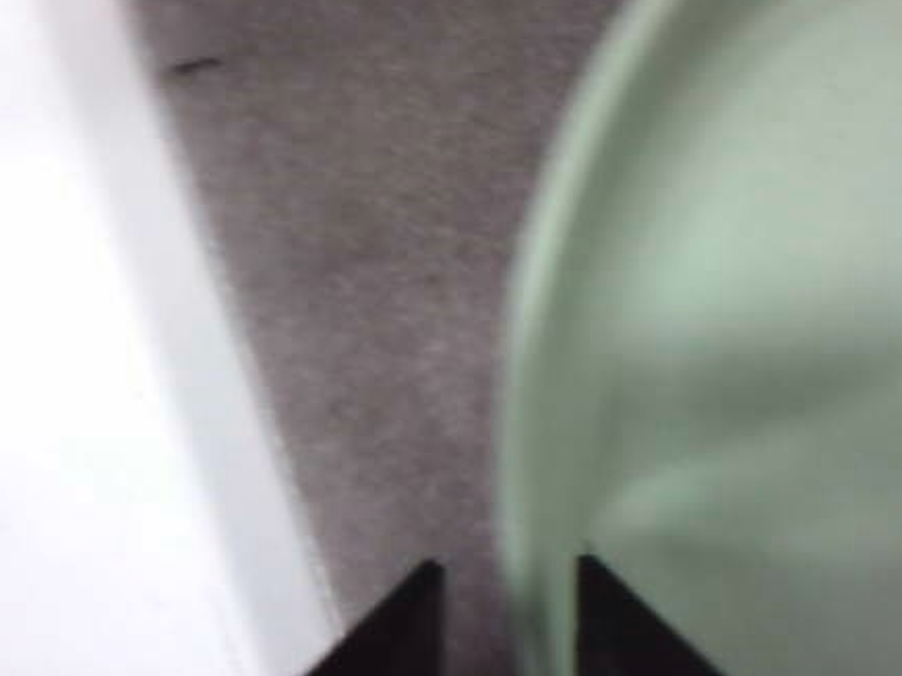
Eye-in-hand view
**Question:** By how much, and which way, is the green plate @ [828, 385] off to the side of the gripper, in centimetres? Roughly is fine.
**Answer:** 5 cm right

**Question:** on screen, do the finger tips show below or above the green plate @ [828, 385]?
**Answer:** Below

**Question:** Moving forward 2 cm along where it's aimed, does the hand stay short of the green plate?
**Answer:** Yes

